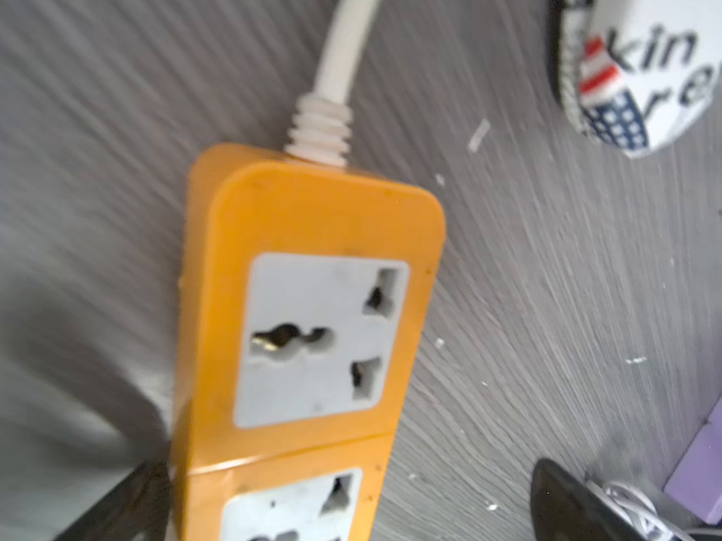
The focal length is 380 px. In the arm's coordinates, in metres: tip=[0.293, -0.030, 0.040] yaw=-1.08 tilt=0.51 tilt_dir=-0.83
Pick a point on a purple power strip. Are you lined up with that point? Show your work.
Purple power strip: pixel (712, 473)
Where the gripper would land: (340, 483)
Offset right in the picture ≈ 0.334 m
Offset up in the picture ≈ -0.166 m (as if seen from straight overhead; perspective puts the point's pixel above the landing spot)
Picture right, in the arm's axes = (cos(yaw), sin(yaw)) = (cos(-1.08), sin(-1.08)) = (0.471, -0.882)
Picture up, in the arm's axes = (-sin(yaw), cos(yaw)) = (0.882, 0.471)
Move = offset right × picture right + offset up × picture up = 0.334 × (0.471, -0.882) + (-0.166) × (0.882, 0.471) = (0.011, -0.373) m
Goal = tip + move = (0.293, -0.030) + (0.011, -0.373) = (0.304, -0.403) m
Length of the move = √(0.011² + (-0.373)²) = 0.373 m
Lined up (within 0.02 m)? 0.373 ≥ 0.02, so no
